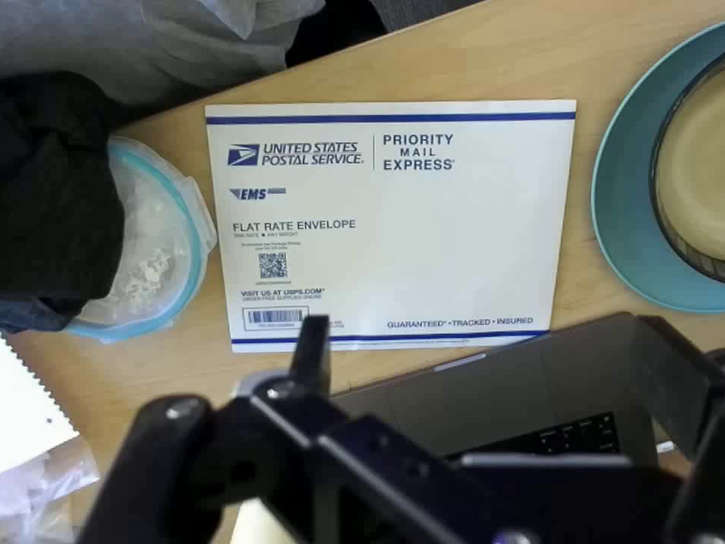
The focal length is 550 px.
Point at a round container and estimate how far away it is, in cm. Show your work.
Location: (170, 233)
Opposite edges: (129, 337), (169, 163)
Size in pixels = sqrt((169 - 129)^2 + (337 - 163)^2) = 179 px
True size: about 14.8 cm
Depth = focal length * true size / size in pixels = 550 * 14.8 / 179 = 45.5 cm
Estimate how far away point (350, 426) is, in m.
0.096
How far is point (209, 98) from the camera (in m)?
0.465
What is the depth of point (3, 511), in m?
0.594
